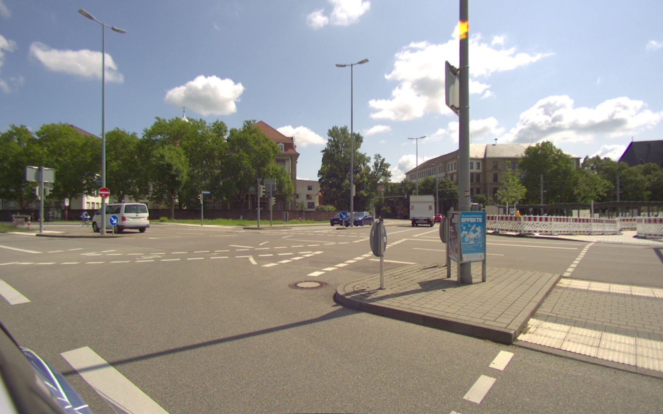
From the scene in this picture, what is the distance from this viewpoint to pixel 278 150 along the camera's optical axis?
6726 cm

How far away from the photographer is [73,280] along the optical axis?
7.68 meters

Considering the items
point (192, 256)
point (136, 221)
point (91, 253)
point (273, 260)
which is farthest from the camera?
point (136, 221)

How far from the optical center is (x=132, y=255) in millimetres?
12234

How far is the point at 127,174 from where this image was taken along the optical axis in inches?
2400

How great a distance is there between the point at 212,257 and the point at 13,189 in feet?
240

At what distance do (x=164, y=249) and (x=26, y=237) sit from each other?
15308 millimetres

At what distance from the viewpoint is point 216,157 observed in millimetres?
61341

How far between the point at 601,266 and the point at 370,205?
6940 centimetres

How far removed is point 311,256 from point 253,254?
2.22 meters

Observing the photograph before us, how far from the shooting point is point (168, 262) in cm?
1028

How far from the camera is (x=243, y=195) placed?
64.6 metres

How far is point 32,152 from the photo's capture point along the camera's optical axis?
60176mm

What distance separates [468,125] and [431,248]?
305 inches

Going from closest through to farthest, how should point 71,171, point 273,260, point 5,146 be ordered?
point 273,260 < point 71,171 < point 5,146

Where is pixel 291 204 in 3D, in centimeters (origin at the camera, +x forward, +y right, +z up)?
(6860, -701, 30)

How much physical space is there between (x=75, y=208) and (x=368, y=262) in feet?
299

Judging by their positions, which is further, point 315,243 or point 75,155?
point 75,155

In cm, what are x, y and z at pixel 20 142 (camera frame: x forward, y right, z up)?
(6765, -6012, 1213)

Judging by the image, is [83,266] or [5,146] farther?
[5,146]

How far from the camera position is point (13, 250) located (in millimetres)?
14733

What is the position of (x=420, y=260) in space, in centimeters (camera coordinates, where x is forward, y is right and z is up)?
(1006, 274, -156)
